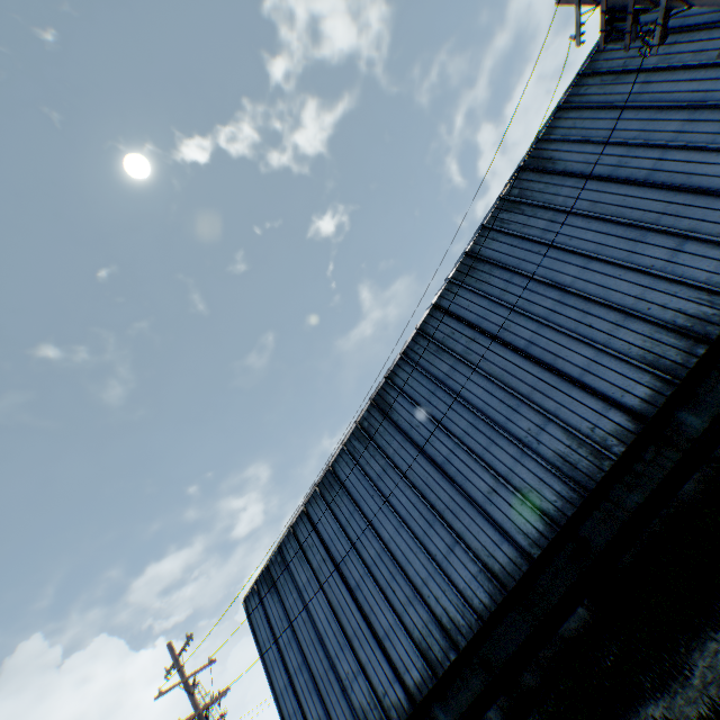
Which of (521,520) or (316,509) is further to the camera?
(316,509)

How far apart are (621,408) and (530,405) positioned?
2.77 metres

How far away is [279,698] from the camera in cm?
1759

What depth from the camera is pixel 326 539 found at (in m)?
18.2

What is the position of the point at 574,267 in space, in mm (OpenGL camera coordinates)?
(8144, 3527, -13680)

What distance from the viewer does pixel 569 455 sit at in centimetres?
1216

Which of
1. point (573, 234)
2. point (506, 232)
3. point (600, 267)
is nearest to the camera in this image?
point (600, 267)

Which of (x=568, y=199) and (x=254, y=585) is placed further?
(x=254, y=585)

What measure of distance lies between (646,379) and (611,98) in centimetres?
1161

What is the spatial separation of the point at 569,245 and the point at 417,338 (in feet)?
24.0

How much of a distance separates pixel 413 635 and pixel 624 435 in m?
10.8

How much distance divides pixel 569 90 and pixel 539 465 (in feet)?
53.0

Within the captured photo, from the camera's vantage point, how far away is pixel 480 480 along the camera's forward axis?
13898mm

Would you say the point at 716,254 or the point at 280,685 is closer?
the point at 716,254

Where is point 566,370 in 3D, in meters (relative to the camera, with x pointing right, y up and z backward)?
(7.41, -0.38, -12.91)

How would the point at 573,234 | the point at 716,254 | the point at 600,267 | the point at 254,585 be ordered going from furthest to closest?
1. the point at 254,585
2. the point at 573,234
3. the point at 600,267
4. the point at 716,254

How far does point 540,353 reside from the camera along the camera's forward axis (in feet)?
44.8

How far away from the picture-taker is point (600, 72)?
15.0 meters

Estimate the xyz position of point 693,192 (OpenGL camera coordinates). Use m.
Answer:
(10.92, 5.47, -11.78)

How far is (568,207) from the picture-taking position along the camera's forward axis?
1444 cm

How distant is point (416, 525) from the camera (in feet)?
49.8

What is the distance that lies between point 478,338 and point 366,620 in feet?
42.9

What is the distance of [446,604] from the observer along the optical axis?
13.5 m
